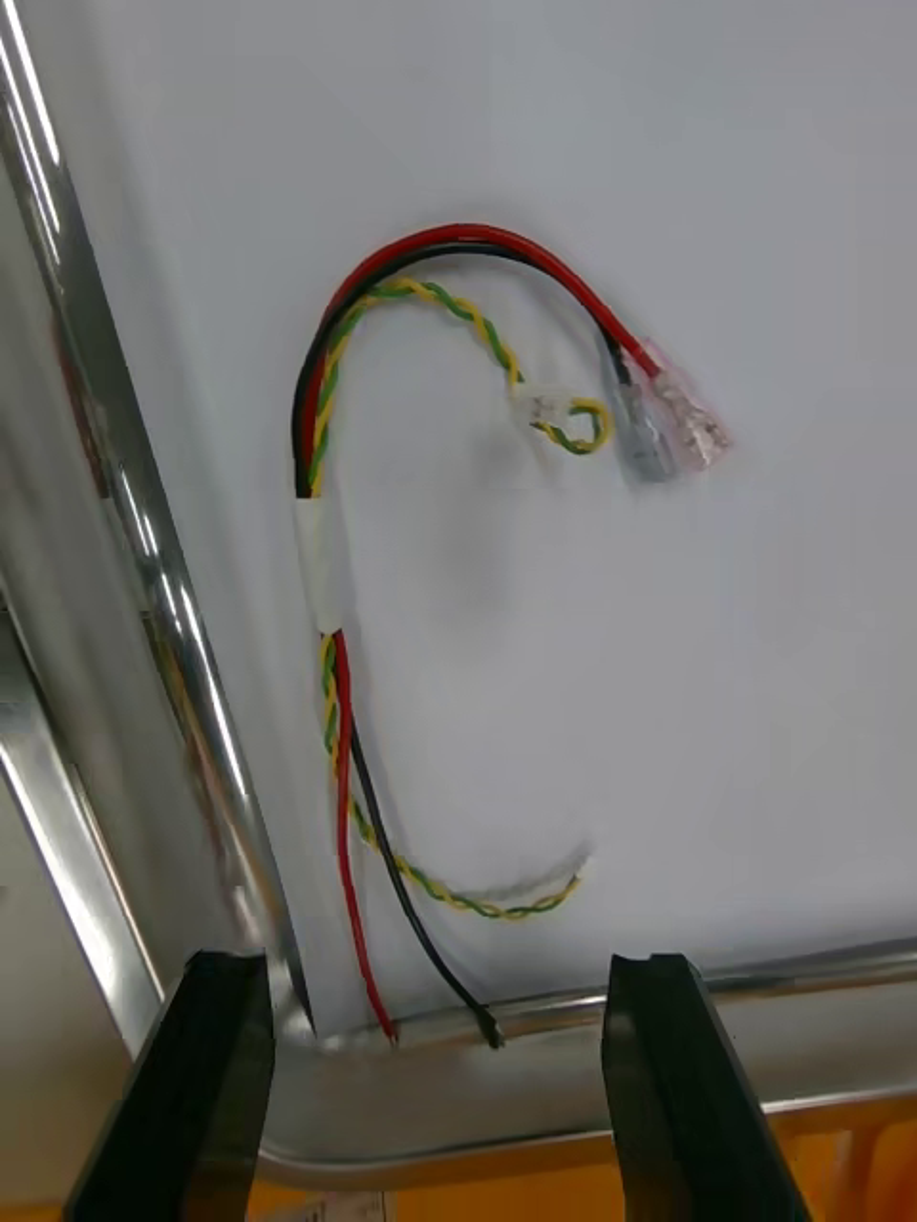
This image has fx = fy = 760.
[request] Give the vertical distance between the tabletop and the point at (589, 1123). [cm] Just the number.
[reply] 3
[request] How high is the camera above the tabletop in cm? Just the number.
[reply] 13
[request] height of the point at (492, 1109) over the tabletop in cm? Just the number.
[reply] 2
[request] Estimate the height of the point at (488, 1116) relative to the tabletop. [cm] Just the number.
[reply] 2
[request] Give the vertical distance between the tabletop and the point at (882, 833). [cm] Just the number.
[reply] 0
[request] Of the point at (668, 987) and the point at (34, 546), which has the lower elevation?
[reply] point at (34, 546)
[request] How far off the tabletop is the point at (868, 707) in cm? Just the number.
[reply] 0
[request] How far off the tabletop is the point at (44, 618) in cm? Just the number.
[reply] 2
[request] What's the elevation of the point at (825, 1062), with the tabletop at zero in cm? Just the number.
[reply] 2
